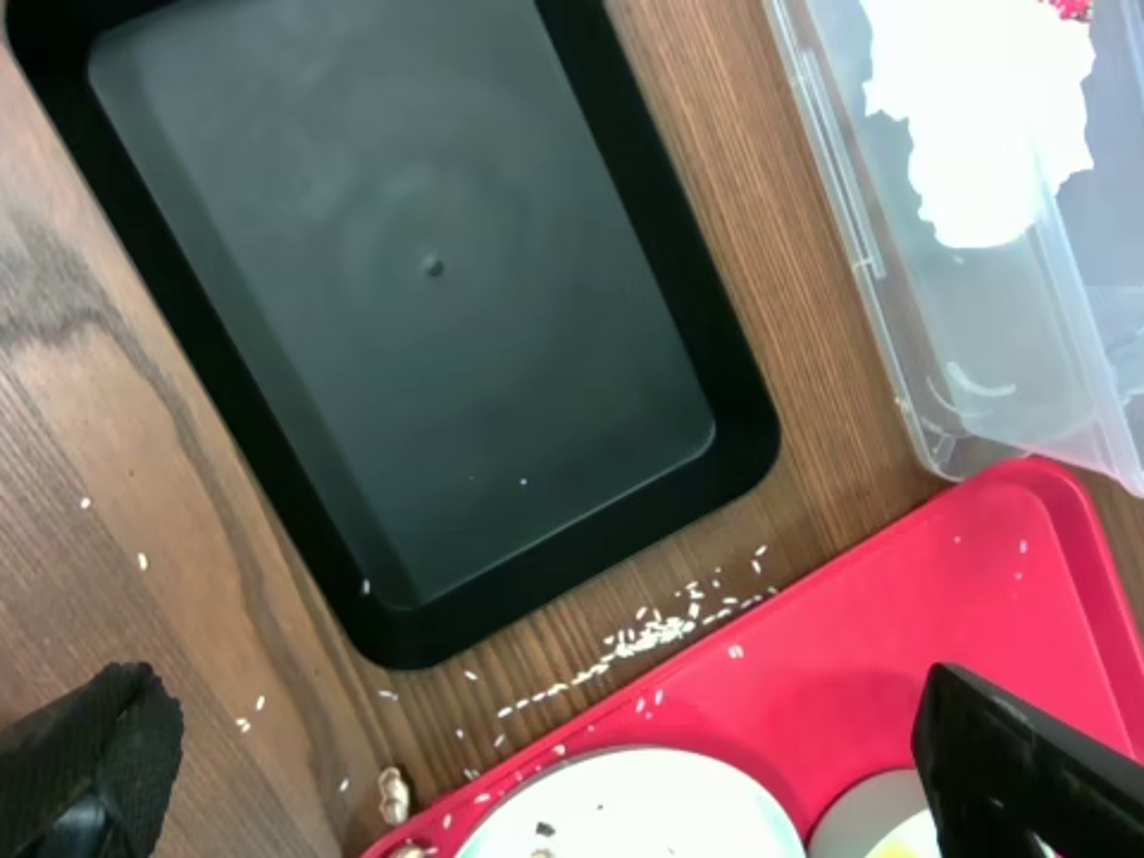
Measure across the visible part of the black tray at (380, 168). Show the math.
Real span ≈ 20.8 cm
Edge pixels: (186, 353), (642, 100)
Span in the image = √((642 - 186)² + (353 - 100)²) = 521 px
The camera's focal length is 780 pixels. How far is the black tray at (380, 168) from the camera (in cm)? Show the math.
Depth = focal length × real span / span in the image = 780 × 20.8 / 521 = 31.1 cm
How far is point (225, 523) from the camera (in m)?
0.308
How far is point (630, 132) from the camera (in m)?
0.319
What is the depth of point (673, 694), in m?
0.358
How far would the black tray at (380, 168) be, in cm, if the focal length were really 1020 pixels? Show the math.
Depth = focal length × real span / span in the image = 1020 × 20.8 / 521 = 40.7 cm
